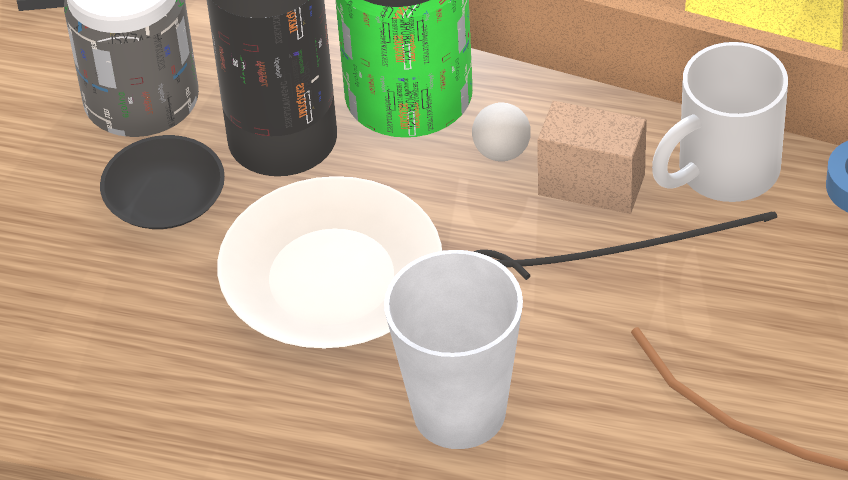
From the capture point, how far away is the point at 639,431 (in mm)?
1661

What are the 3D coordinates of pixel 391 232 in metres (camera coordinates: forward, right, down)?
(1.766, -0.021, -0.005)

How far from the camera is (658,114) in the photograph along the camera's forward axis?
6.029ft

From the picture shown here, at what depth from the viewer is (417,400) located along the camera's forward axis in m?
1.63

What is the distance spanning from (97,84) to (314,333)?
244mm

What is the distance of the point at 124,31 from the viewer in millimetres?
1766

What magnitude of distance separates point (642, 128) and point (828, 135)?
0.464 feet

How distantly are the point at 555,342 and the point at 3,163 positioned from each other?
411 mm

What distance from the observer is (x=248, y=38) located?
67.62 inches

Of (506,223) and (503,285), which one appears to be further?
(506,223)

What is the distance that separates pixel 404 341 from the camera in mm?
1578

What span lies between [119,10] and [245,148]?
0.13 metres

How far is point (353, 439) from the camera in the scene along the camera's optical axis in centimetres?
166.7

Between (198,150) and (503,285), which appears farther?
(198,150)

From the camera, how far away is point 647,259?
5.750ft

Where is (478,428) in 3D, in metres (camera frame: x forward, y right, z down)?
(1.642, 0.034, 0.116)

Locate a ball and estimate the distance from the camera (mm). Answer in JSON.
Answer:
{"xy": [501, 132], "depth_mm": 1786}
